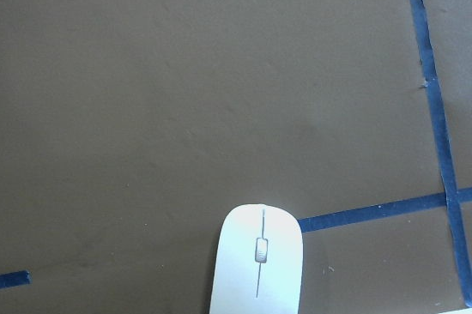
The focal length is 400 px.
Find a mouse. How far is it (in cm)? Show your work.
Location: (257, 279)
Edges: (216, 260), (301, 267)
Size in pixels = √((301 − 216)² + (267 − 260)²) = 85 px
Physical size ≈ 5.5 cm
Depth = focal length × physical size / size in pixels = 400 × 5.5 / 85 = 25.9 cm
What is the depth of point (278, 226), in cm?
26.3
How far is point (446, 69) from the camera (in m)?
0.28
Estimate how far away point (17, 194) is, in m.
0.28
